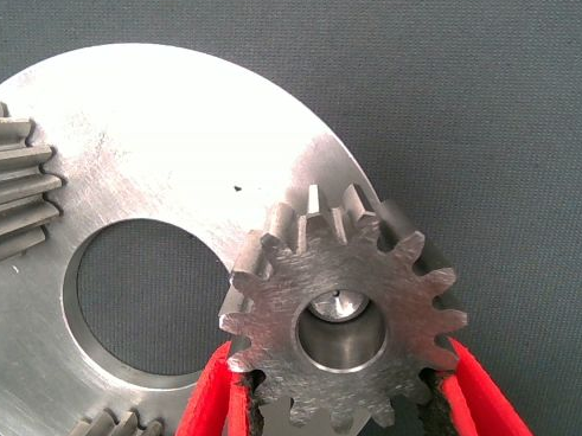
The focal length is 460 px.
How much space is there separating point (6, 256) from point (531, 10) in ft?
0.451

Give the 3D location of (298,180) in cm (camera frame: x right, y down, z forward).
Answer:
(0.2, -0.9, 11.5)

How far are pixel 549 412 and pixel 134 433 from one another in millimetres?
122

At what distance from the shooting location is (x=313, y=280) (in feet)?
0.236

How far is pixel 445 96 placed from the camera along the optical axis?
114 millimetres

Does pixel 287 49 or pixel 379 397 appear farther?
pixel 287 49

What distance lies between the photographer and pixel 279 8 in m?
0.114

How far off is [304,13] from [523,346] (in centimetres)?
10.7

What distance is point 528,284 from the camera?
0.122 meters

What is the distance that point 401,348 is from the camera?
0.074m

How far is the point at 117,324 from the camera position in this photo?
13.5 centimetres

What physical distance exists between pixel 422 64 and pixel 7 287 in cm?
12.7

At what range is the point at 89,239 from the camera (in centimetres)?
12.8

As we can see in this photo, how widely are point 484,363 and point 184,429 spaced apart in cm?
9.4

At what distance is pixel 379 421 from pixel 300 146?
0.065 meters

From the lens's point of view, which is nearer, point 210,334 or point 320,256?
point 320,256

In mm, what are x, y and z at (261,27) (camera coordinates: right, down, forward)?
(-7, -47, 115)

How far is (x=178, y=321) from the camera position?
132 millimetres

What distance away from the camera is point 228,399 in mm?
77

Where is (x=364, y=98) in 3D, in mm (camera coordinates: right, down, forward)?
(18, -30, 116)
